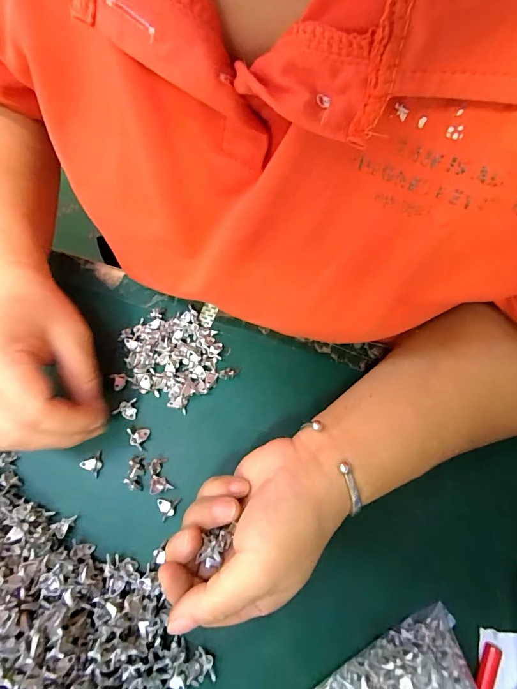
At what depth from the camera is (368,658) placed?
21.8cm

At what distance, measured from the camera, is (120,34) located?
0.133m

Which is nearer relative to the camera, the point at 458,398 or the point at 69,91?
the point at 69,91

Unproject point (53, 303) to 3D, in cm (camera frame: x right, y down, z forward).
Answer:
(-13.0, -2.6, 23.8)

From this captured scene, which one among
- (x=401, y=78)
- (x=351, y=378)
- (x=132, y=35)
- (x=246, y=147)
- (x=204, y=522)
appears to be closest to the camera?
(x=401, y=78)

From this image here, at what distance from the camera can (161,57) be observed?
135 mm

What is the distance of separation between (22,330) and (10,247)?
0.222 feet

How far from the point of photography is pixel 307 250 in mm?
184

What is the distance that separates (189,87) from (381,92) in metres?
0.071

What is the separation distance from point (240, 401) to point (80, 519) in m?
0.135

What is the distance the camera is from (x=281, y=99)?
0.125 m

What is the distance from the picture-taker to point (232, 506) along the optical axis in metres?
0.210

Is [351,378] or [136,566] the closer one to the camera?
[136,566]

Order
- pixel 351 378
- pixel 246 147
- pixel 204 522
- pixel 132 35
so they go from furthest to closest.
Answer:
1. pixel 351 378
2. pixel 204 522
3. pixel 246 147
4. pixel 132 35

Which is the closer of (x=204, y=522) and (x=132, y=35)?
(x=132, y=35)

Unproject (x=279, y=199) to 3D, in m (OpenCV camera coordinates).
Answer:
(0.009, -0.066, 0.170)

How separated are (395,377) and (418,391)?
15 mm

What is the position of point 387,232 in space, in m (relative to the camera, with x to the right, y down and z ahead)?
(0.055, -0.047, 0.159)

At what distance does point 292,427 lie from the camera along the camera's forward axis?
27.2cm

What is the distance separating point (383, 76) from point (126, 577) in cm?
28.4

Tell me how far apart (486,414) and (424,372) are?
4.3 cm

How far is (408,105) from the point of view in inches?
4.89

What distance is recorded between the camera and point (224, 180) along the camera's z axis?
19.0 centimetres
